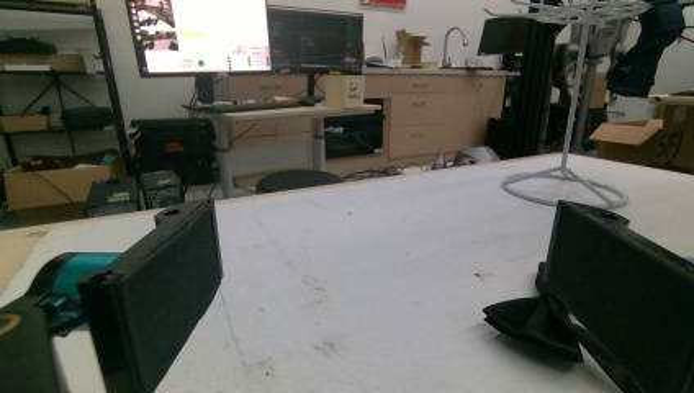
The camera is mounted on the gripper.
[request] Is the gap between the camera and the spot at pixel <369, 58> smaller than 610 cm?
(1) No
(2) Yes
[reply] 2
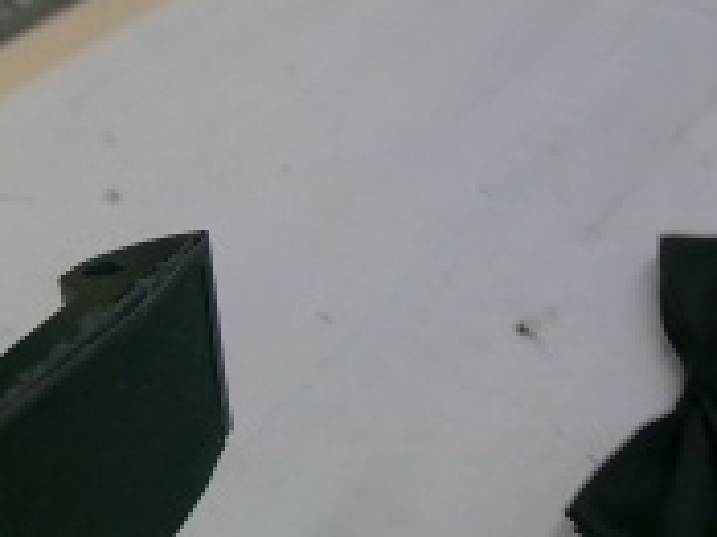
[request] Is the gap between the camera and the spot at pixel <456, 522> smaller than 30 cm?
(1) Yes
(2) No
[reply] 1
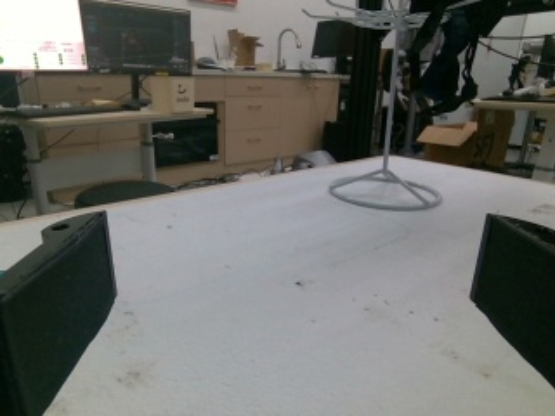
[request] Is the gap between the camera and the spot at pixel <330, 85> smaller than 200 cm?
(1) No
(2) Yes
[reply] 1
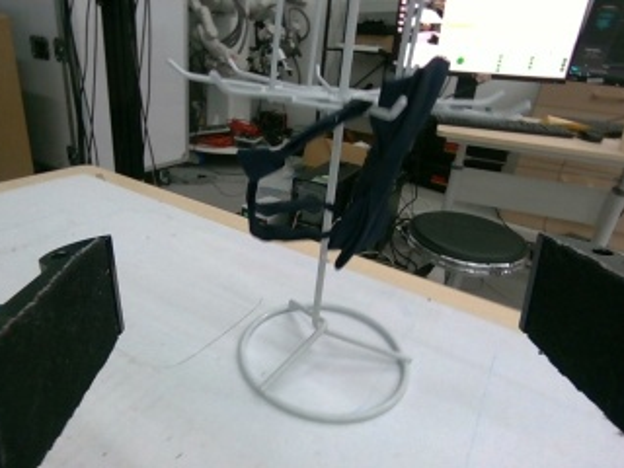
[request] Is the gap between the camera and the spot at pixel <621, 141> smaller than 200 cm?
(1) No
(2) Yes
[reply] 2
